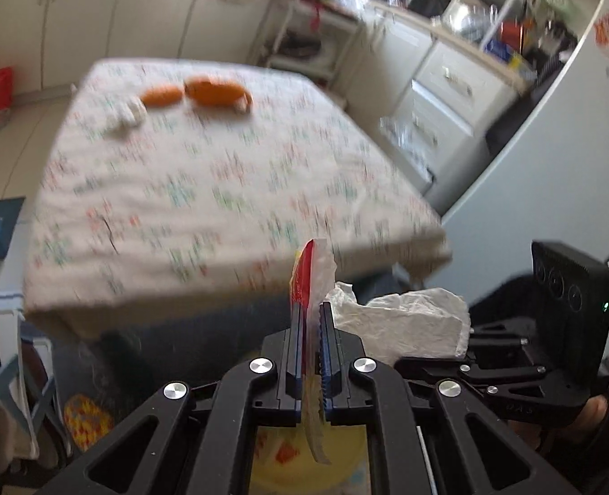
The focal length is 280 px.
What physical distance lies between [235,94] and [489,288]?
746 mm

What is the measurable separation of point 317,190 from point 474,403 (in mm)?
286

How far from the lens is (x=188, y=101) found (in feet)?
1.16

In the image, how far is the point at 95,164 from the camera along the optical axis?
212 mm

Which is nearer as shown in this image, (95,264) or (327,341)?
(327,341)

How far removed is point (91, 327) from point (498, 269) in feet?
2.64

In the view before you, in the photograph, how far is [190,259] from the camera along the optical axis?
0.20m

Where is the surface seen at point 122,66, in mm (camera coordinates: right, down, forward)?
(-341, -333, 347)

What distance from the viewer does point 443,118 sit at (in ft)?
2.63

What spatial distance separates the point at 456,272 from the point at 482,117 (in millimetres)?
505

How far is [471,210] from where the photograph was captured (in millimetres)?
651

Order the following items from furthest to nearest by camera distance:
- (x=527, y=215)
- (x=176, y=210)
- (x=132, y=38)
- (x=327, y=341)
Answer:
(x=132, y=38)
(x=527, y=215)
(x=176, y=210)
(x=327, y=341)

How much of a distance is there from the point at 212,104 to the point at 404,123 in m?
0.83

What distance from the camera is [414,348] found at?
16.7 centimetres

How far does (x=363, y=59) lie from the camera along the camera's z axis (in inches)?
41.04

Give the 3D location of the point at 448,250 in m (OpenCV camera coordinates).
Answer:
(0.217, 0.006, 0.378)

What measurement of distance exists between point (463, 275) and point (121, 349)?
31.82 inches

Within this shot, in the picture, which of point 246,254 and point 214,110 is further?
point 214,110

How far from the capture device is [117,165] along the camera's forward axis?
22.4 centimetres

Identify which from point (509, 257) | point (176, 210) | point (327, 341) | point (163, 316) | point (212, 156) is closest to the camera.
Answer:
point (327, 341)

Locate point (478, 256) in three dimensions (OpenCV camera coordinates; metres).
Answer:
(0.475, 0.028, 0.652)

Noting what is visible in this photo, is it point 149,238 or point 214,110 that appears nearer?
point 149,238

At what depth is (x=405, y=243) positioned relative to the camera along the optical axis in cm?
32.9
